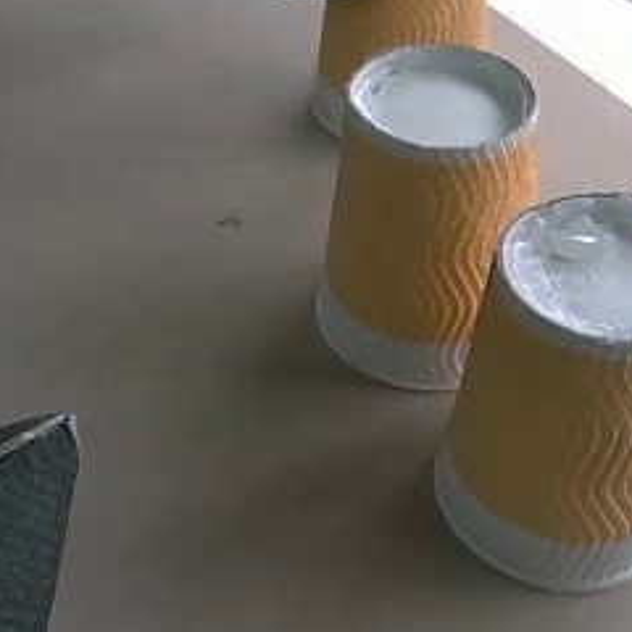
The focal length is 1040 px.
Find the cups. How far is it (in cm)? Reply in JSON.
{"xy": [580, 393], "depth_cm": 24.0}
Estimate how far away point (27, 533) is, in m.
0.086
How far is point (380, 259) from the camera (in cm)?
30.6
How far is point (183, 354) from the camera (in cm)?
33.4
